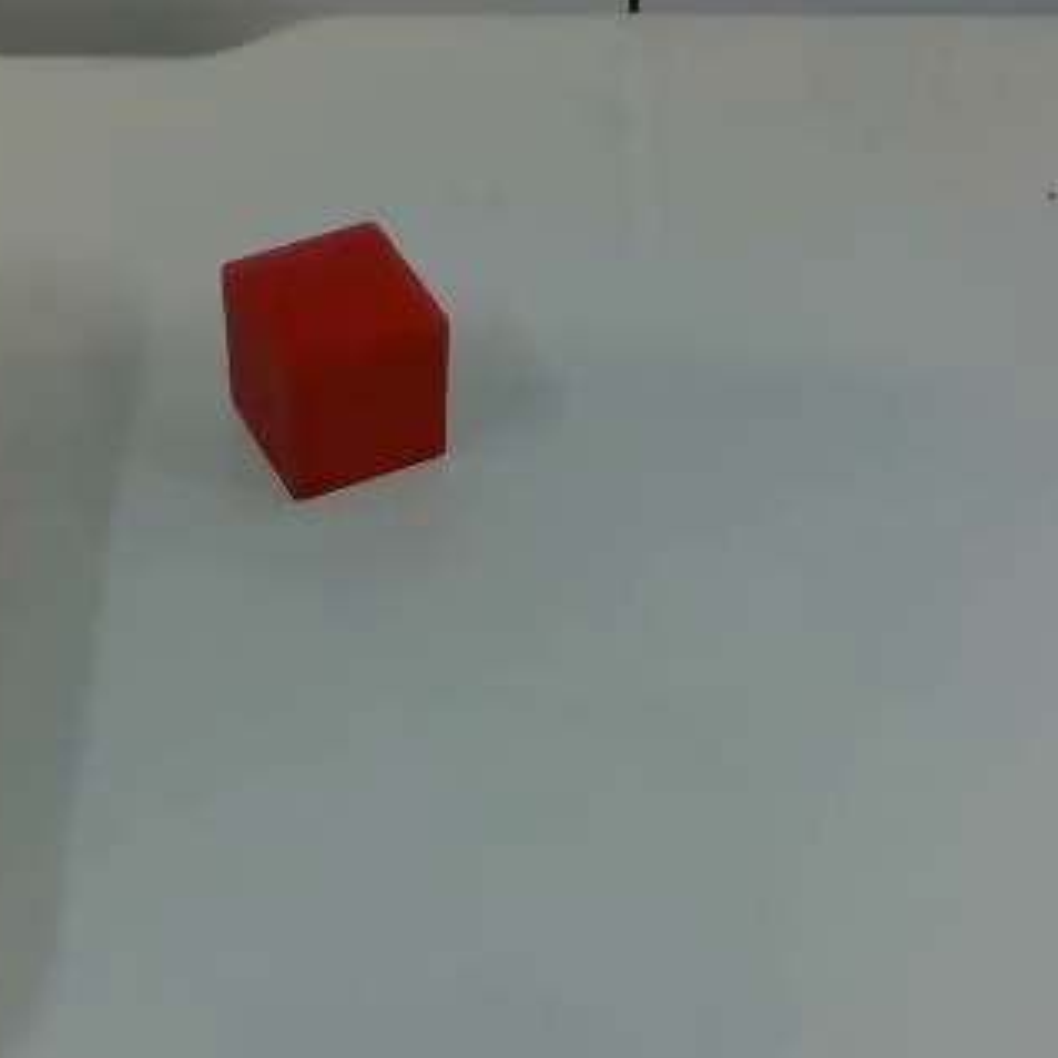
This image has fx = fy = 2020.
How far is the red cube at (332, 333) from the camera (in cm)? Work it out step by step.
Actual size ≈ 6.7 cm
Endpoints: (303, 239), (376, 475)
Apparent size = √((376 - 303)² + (475 - 239)²) = 247 px
Depth = focal length · actual size / apparent size = 2020 · 6.7 / 247 = 54.8 cm
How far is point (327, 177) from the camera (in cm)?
66.4
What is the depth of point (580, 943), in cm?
47.0
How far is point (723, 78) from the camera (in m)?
0.701
